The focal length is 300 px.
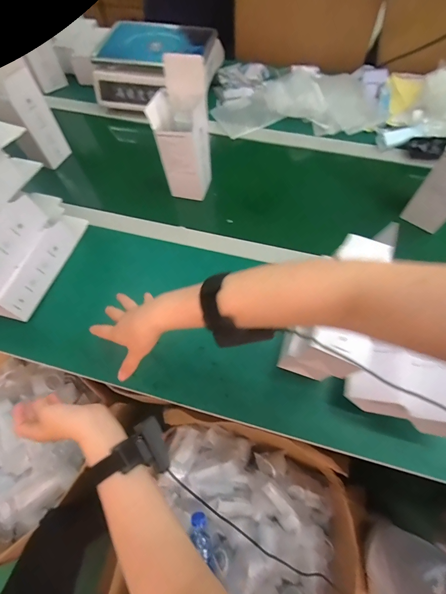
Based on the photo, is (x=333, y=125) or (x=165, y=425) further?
(x=165, y=425)

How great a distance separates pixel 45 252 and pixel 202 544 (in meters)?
0.84

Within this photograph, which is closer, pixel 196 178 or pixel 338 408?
pixel 338 408

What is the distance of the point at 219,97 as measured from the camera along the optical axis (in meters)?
0.82

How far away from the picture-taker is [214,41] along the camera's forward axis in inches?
30.39

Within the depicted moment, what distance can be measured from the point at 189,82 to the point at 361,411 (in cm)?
60.7

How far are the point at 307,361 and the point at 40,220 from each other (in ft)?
1.73

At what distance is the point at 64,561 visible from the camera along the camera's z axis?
63.2cm

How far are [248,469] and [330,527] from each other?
28.4 centimetres

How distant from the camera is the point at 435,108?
75.6cm

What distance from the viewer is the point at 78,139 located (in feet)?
3.31

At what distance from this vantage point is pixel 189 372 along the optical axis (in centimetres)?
51.7

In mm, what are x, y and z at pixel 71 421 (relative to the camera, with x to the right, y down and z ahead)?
(-186, 153, 372)

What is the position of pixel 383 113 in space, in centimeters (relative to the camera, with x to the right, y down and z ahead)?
(40.2, -46.0, 76.0)

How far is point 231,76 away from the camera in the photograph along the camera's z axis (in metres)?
0.85

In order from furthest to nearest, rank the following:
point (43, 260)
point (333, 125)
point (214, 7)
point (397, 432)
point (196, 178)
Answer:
point (214, 7), point (333, 125), point (196, 178), point (43, 260), point (397, 432)

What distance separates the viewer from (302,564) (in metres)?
0.82

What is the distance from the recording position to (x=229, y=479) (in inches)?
36.26

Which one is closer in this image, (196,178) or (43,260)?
(43,260)

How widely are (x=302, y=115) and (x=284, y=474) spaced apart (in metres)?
1.03

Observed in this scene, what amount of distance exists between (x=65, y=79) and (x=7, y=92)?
0.35 metres

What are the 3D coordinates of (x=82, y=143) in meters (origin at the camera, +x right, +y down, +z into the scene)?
(-0.473, -0.518, 1.018)

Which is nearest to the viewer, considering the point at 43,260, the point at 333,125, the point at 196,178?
the point at 43,260
